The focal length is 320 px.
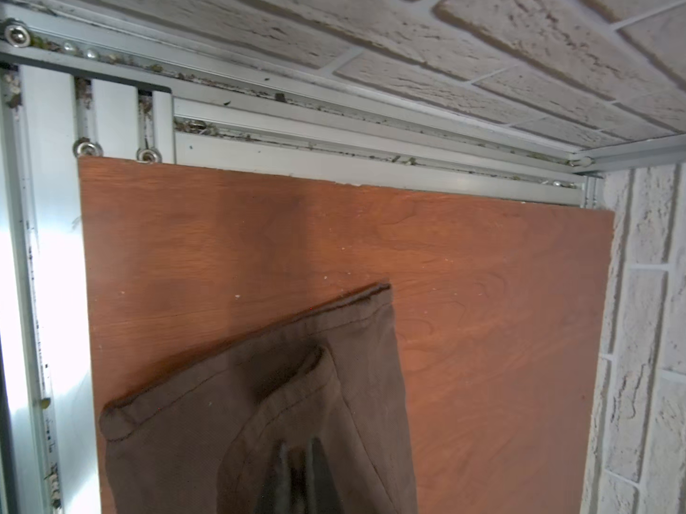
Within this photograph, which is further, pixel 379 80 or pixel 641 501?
pixel 641 501

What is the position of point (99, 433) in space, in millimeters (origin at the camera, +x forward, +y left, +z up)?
(152, 132, -89)

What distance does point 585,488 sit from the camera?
0.619 metres

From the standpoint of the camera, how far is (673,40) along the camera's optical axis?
24.4 centimetres

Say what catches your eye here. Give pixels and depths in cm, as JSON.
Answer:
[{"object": "hems", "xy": [245, 369], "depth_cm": 19.0}]

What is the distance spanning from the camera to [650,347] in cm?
55.5

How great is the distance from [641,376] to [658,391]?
0.024 m

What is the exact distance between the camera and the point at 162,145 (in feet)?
0.577

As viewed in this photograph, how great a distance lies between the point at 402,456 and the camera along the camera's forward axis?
29.5 cm

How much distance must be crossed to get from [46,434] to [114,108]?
0.168 meters

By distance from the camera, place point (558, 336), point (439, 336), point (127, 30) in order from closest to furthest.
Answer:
point (127, 30)
point (439, 336)
point (558, 336)

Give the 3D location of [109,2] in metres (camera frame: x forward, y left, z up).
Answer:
(0.165, 0.131, 0.134)

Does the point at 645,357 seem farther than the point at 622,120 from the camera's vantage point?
Yes

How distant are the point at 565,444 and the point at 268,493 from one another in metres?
0.643

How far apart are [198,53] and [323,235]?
0.466ft

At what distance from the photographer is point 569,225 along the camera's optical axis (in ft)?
1.554

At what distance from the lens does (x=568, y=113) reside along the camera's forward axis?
0.377m

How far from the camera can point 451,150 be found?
361 mm
